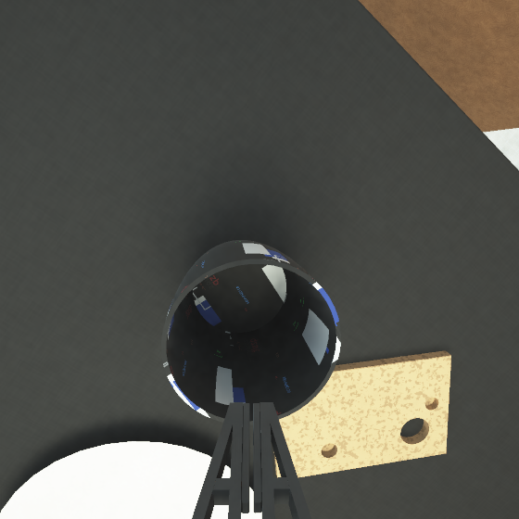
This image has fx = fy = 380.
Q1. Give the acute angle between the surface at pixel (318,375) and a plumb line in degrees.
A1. 1

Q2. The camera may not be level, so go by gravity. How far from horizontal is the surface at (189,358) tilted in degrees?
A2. 86

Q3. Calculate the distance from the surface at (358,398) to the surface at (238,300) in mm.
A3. 118

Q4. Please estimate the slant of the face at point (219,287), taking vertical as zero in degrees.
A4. 90

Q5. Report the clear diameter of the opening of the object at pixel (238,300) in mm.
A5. 79

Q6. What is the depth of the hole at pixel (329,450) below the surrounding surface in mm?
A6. 7

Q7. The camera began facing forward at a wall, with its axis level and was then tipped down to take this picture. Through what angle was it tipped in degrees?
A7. 75

